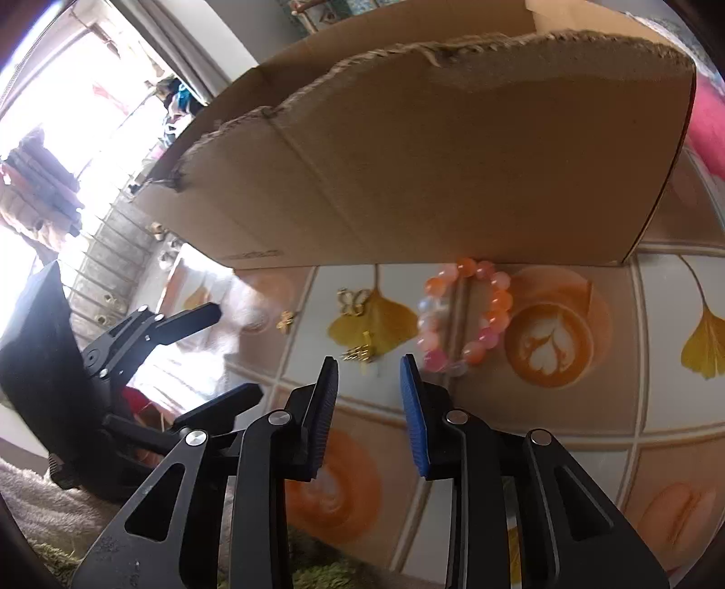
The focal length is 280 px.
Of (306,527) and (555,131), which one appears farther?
(306,527)

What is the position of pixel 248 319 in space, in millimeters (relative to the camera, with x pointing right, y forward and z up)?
(-83, 179, -11)

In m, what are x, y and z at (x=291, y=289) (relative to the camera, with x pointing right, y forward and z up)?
(-0.050, 0.174, 0.009)

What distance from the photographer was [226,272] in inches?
8.39

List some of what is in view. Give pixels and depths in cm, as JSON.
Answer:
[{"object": "small butterfly", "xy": [286, 320], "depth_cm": 16.4}, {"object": "torn cardboard box", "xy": [431, 159], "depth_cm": 7.8}, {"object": "outlined butterfly", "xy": [354, 301], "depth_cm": 15.1}]

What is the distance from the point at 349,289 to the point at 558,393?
4.62 inches

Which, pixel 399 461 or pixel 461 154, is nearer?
pixel 461 154

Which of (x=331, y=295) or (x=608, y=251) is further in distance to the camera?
(x=331, y=295)

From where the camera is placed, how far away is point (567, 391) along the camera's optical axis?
0.300 feet

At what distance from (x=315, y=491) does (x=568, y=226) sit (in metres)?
0.163

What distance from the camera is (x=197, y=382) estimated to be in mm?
177

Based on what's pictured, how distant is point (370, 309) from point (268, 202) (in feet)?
0.240

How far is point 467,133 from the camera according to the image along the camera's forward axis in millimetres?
65

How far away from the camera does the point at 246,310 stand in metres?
0.184

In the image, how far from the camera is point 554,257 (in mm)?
109

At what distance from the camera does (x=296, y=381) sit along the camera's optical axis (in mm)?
146

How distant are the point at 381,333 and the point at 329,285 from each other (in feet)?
0.148

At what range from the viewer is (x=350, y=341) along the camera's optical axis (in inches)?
5.63
